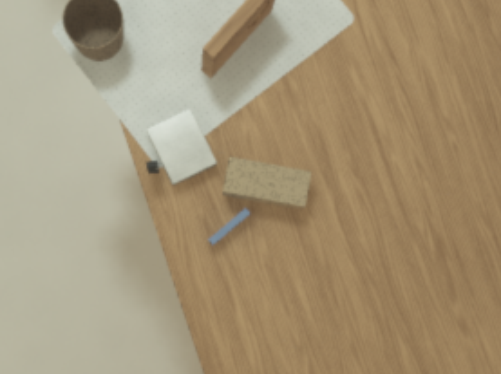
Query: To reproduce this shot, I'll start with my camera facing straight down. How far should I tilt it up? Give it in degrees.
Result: 10°
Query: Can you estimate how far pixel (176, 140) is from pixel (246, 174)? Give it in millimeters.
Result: 117 mm
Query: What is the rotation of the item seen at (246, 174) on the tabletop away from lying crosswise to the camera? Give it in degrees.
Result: 10°
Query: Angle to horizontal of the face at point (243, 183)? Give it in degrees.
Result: 1°
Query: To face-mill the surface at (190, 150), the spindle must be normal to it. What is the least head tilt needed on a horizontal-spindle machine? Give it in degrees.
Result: 90°
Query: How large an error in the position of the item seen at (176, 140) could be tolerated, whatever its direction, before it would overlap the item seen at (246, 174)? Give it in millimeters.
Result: 16 mm
